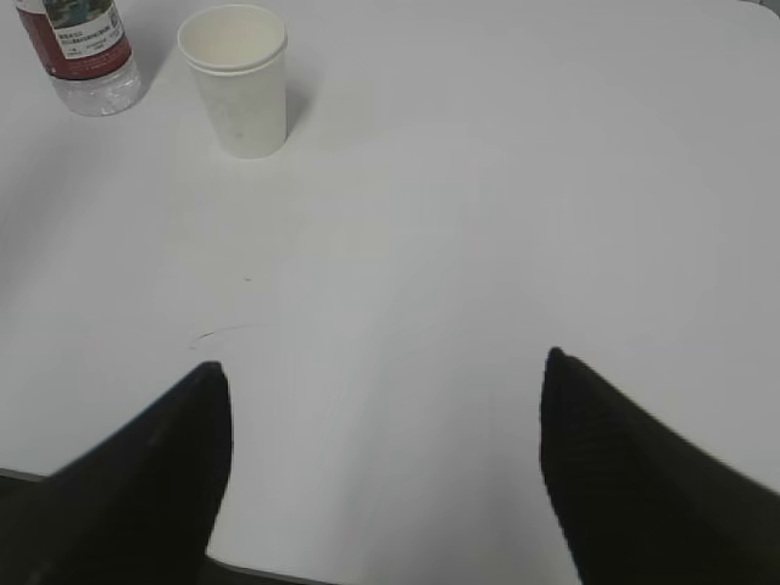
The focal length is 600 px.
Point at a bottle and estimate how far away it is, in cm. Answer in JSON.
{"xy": [77, 35], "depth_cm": 42.1}
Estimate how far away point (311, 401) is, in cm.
34.7
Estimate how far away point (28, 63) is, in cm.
53.2
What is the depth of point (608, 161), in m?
0.473
